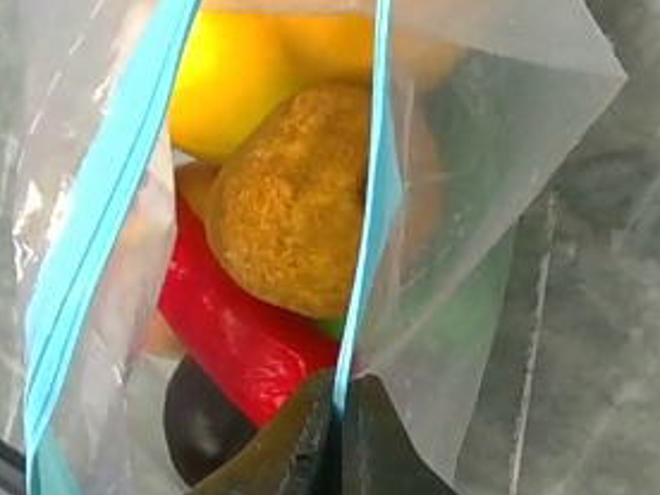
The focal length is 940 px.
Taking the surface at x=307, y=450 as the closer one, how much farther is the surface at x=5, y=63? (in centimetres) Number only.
38.3

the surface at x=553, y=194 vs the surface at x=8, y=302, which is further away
surface at x=8, y=302

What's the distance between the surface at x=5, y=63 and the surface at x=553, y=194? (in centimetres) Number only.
32.2

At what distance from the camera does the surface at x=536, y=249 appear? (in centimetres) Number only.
29.3

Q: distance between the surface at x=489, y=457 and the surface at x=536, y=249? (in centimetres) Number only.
7.5

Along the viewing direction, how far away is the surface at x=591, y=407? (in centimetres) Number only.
28.6

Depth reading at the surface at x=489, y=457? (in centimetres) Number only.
31.5

